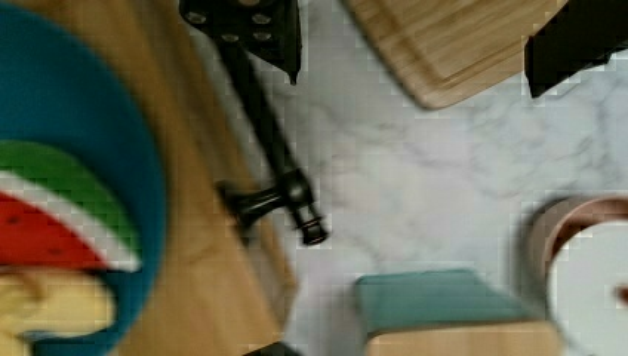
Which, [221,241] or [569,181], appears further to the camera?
[569,181]

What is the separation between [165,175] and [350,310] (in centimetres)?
22.2

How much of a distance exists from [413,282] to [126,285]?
0.740 feet

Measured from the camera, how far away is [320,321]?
1.403 ft

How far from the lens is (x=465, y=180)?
414 millimetres

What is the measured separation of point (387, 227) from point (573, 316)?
0.161 m

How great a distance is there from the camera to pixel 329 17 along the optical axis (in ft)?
1.360

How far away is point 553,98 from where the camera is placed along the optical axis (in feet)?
1.333

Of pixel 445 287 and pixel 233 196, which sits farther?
pixel 445 287

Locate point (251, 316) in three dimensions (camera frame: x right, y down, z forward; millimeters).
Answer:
(-45, 93, 298)

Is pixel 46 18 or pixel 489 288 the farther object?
pixel 489 288

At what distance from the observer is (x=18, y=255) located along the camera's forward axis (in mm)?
252

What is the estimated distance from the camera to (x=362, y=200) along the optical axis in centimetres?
42.1

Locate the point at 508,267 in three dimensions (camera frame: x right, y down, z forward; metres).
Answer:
(0.170, 0.086, 0.415)

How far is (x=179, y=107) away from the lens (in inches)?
11.95

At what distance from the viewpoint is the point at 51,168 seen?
25.2 cm

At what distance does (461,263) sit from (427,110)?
0.143 m

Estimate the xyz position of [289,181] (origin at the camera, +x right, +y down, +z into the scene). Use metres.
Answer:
(-0.023, 0.006, 0.330)

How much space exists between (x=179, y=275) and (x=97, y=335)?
60 mm

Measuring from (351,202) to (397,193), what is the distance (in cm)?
4.3

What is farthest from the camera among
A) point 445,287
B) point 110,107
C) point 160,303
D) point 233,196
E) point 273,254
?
point 273,254

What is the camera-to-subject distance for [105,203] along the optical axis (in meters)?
0.261

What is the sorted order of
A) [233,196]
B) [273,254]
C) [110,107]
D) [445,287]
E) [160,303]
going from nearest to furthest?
[110,107]
[160,303]
[233,196]
[445,287]
[273,254]
